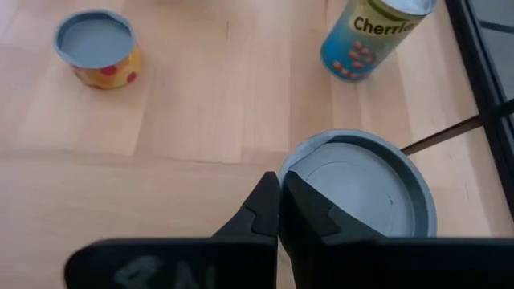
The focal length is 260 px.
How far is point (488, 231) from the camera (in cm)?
25.9
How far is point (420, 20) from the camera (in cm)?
22.3
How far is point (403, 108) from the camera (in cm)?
29.9
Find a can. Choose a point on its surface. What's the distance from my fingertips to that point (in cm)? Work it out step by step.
Where the fingertips would meet: pixel (282, 188), depth ~ 10.9 cm
Can: pixel (95, 45), depth ~ 22.8 cm
Forward = object depth - fingertip depth = 22.8 - 10.9 = 11.9 cm
Right of the fingertips ~ -15.4 cm
Down from the fingertips ~ -10.5 cm
Straight-line distance = sqrt(forward**2 + right**2 + down**2) = sqrt(11.9**2 + (-15.4)**2 + (-10.5)**2) = 22.1 cm
